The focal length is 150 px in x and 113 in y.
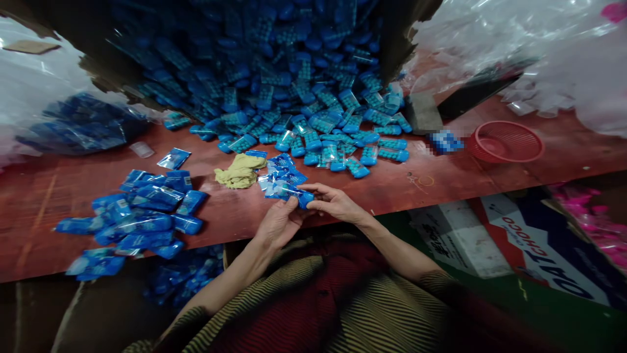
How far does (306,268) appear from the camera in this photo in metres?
0.26

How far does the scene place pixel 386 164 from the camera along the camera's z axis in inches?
15.00

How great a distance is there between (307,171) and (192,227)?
0.29 m

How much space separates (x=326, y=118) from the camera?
38.6cm

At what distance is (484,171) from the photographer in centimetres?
36.8

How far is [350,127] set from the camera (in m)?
0.39

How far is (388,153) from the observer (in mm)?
380

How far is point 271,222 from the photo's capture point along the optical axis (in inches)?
9.38

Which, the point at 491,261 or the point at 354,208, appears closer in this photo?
the point at 354,208

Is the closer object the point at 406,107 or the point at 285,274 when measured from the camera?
the point at 285,274

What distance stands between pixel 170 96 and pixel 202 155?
179 millimetres

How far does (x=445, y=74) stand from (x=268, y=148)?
44.7cm

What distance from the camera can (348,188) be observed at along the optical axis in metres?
0.36

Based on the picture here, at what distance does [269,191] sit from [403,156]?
33.7 cm

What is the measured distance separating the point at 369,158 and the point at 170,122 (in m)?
0.55

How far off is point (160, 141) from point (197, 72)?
0.858 ft

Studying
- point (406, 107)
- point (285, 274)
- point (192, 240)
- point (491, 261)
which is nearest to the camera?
point (285, 274)

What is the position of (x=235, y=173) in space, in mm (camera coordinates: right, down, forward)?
(-172, -9, 360)

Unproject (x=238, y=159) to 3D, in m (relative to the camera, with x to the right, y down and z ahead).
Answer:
(-0.173, -0.057, 0.380)

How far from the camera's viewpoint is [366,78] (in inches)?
15.26

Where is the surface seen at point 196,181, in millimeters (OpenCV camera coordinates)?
(-279, 13, 382)

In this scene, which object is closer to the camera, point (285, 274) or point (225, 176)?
point (285, 274)

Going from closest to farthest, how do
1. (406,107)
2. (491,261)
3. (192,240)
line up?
(192,240) → (406,107) → (491,261)
